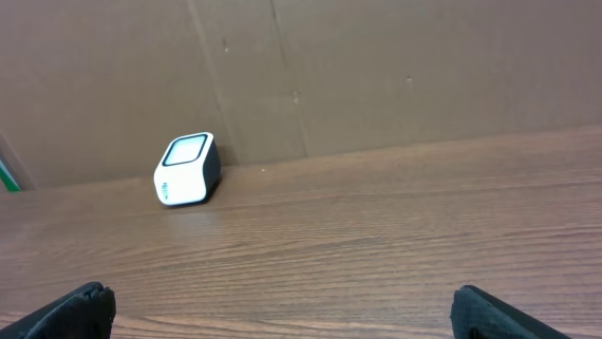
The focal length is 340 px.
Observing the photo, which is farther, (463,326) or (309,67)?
(309,67)

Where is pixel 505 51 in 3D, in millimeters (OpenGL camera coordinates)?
(309, 179, -528)

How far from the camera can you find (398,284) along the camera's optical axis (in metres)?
0.333

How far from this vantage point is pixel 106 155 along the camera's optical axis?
2.558 ft

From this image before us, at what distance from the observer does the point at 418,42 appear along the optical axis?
1.786 feet

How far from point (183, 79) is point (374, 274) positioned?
50.7cm

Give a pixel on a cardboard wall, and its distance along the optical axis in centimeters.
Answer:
[378,60], 56.8 centimeters

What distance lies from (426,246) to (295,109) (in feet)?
1.164

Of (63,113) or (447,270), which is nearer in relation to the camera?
(447,270)

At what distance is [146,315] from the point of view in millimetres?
362

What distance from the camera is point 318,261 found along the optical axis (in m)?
0.387

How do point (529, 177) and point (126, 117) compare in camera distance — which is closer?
point (529, 177)

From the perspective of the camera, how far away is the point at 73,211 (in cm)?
66.8

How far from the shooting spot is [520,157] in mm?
499

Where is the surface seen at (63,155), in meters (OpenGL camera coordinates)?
(-0.578, 0.033, -0.811)

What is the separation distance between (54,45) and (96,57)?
0.321 ft

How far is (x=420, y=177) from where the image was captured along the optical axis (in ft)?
1.665

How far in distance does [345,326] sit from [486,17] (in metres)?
0.479
